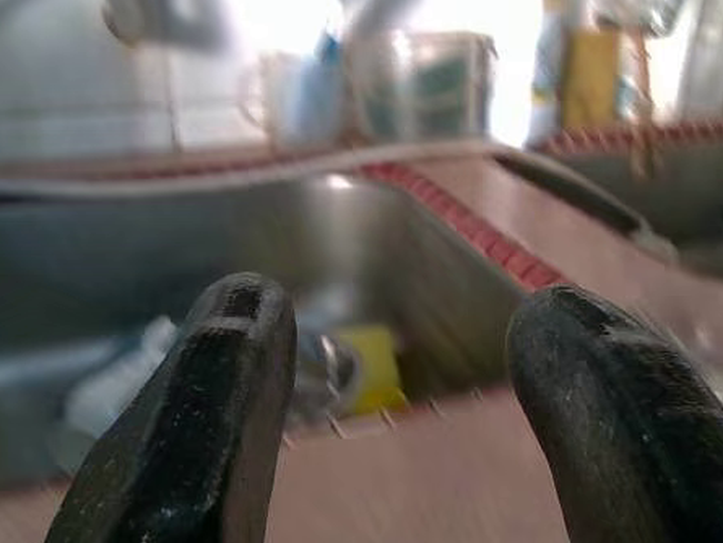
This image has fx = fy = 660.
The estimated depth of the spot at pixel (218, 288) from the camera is 98 millimetres.
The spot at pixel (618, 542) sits 71 millimetres from the camera.
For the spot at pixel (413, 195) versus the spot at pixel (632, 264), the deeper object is the spot at pixel (413, 195).
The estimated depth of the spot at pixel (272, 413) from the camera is 84 millimetres.
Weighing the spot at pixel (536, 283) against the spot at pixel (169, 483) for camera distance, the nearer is the spot at pixel (169, 483).
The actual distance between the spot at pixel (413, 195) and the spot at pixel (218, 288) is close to 407 millimetres.
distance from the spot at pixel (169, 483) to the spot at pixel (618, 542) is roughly 47 millimetres
